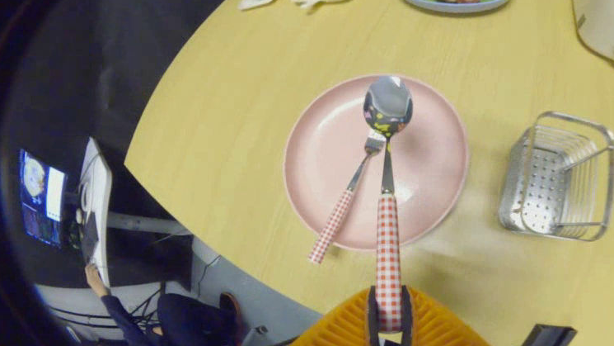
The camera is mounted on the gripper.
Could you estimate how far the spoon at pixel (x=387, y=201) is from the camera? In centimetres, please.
That's 16.1 centimetres.

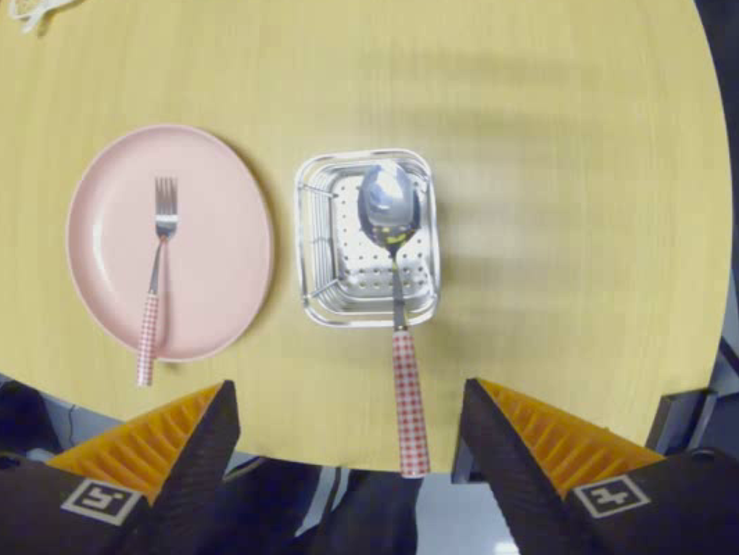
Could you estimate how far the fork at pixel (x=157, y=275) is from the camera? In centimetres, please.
That's 34.5 centimetres.

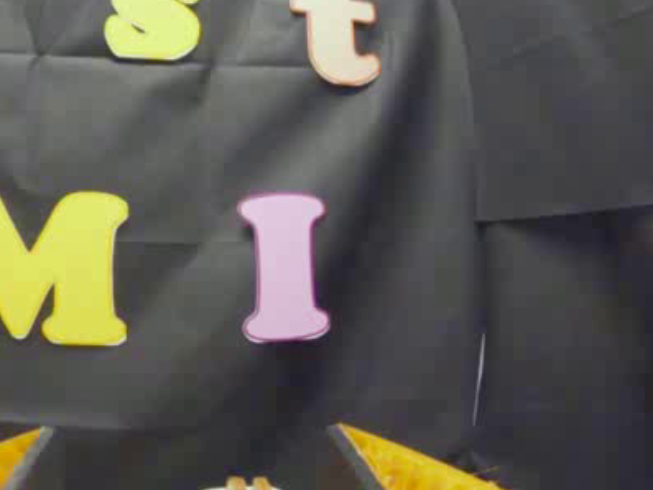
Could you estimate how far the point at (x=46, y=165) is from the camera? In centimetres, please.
That's 81.3 centimetres.

